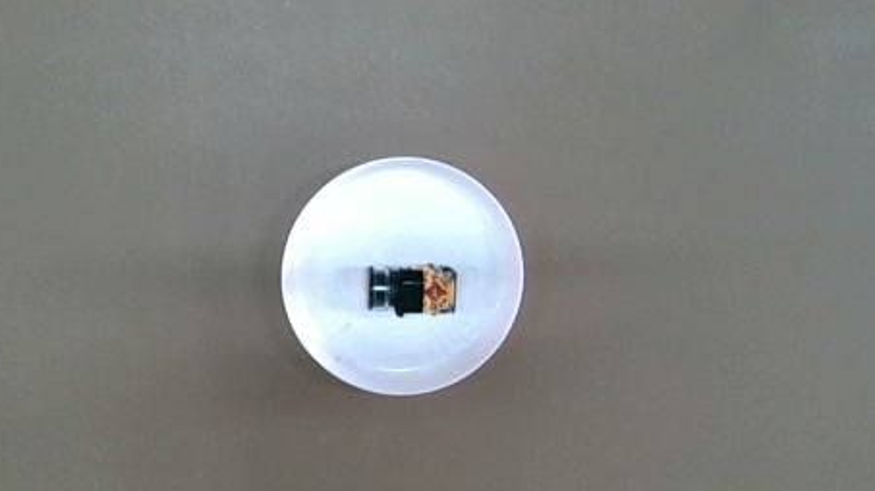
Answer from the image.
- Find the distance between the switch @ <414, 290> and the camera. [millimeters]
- Around 562 mm
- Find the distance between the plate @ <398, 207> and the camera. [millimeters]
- Around 580 mm
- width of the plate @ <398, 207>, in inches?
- Around 7.4 in
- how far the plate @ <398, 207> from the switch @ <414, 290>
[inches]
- Around 2.6 in
